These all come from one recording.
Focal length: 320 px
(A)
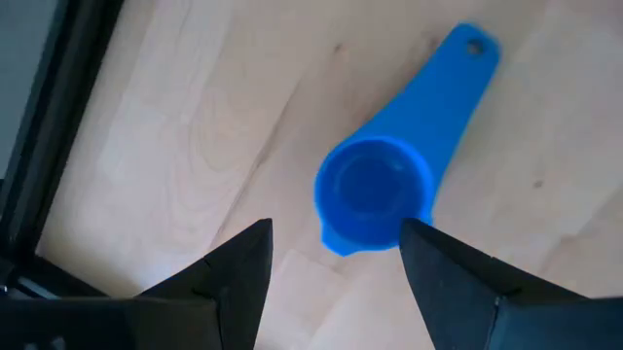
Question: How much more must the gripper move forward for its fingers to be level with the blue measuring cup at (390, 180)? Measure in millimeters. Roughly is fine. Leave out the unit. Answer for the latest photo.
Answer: 64

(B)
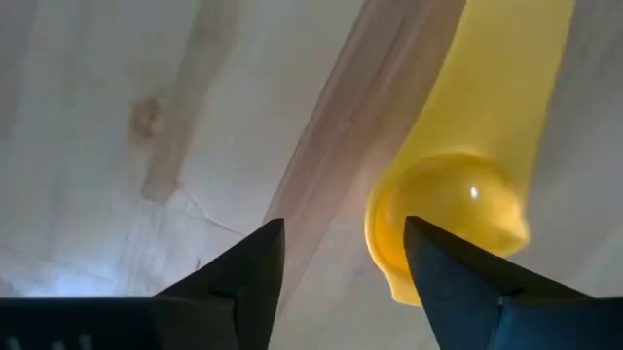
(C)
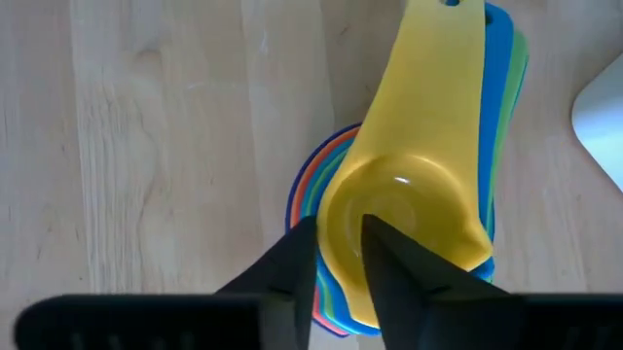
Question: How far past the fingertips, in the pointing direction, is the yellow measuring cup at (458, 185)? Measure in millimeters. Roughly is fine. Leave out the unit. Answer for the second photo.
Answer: 10

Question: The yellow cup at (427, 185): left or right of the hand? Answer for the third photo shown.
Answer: right

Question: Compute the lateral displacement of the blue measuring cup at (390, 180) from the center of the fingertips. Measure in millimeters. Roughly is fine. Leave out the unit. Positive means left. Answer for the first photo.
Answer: -31

